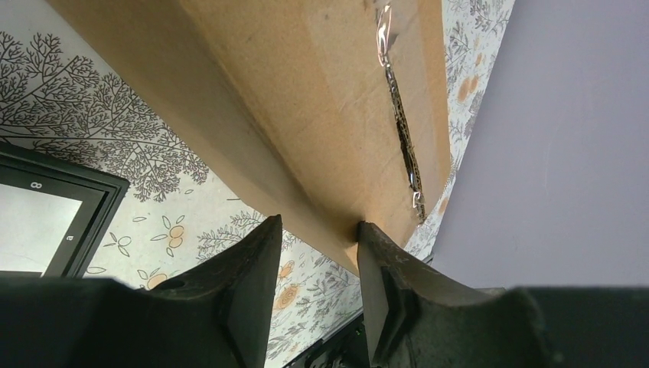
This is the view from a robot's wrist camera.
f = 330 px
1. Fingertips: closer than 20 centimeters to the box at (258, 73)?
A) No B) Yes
B) Yes
